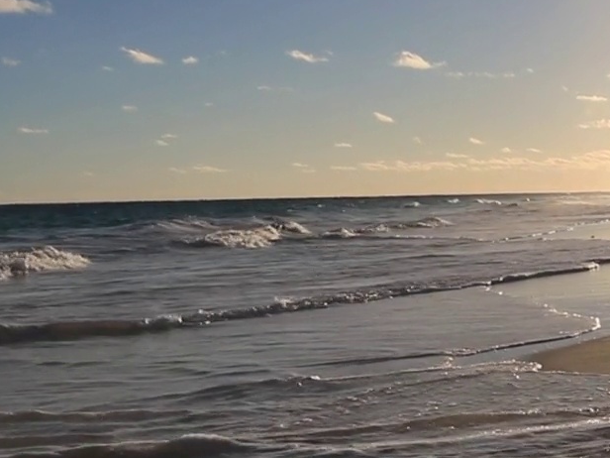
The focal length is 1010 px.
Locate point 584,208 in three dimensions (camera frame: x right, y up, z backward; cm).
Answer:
(1795, 130, -6405)

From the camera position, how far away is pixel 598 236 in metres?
27.7

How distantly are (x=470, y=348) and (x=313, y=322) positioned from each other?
9.70 ft

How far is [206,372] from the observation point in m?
8.60

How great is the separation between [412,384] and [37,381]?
335cm

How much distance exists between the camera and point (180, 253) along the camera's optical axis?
1184 inches

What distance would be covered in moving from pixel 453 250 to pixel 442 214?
40844 millimetres

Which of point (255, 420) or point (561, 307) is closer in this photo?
point (255, 420)

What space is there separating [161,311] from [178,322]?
4.21 feet

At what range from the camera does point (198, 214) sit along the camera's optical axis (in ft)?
259

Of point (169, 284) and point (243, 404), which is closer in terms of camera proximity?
point (243, 404)

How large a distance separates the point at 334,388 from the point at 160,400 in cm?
127

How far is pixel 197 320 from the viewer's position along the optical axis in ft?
40.4

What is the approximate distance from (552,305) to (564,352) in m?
3.82

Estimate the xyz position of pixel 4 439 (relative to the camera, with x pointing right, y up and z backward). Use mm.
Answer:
(-1861, -1306, -6336)

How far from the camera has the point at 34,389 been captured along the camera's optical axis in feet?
27.3

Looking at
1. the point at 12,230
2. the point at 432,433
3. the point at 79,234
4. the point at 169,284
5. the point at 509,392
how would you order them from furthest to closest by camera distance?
1. the point at 12,230
2. the point at 79,234
3. the point at 169,284
4. the point at 509,392
5. the point at 432,433

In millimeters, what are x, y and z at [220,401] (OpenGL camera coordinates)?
(-600, -1230, -7206)

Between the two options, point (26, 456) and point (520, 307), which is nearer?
point (26, 456)

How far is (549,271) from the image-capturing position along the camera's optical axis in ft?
55.3

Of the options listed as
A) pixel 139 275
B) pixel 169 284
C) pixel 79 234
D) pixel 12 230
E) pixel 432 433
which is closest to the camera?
pixel 432 433

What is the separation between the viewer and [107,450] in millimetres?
5761

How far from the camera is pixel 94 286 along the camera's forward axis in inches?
738
